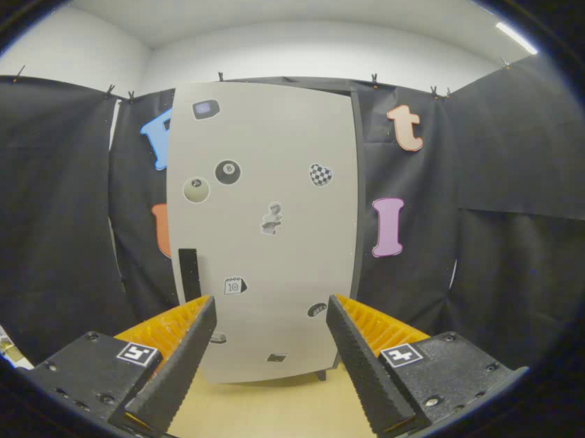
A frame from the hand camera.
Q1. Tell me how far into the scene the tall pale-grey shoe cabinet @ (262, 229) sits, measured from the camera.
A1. 38.7 cm

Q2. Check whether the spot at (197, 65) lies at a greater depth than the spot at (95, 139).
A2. Yes

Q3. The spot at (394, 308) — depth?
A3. 107.1 cm

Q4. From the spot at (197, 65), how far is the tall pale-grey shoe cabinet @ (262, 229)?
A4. 142.1 cm

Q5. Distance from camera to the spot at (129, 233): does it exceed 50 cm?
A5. Yes

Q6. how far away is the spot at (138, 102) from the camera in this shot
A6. 90.9 cm

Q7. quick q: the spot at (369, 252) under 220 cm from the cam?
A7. Yes

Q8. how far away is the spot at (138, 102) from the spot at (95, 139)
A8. 39.1 cm

